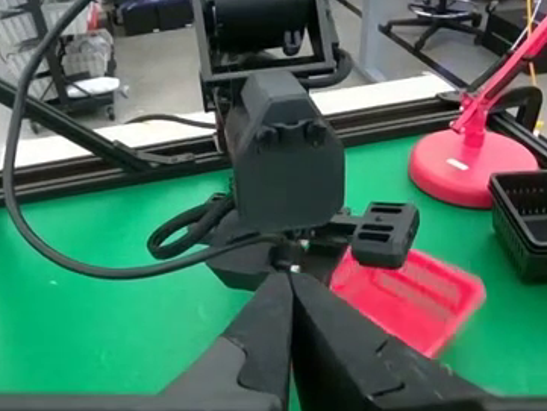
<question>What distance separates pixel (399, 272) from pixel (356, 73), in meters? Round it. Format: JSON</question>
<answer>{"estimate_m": 2.46}</answer>
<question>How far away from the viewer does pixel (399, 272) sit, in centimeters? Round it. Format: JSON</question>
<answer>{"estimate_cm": 45}</answer>
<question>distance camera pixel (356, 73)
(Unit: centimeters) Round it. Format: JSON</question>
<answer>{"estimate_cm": 275}</answer>
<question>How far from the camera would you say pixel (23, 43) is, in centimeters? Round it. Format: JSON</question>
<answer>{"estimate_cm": 223}</answer>
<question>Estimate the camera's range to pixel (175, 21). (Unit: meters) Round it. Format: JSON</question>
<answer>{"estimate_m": 3.38}</answer>
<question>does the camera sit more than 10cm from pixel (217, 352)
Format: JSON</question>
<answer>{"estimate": false}</answer>
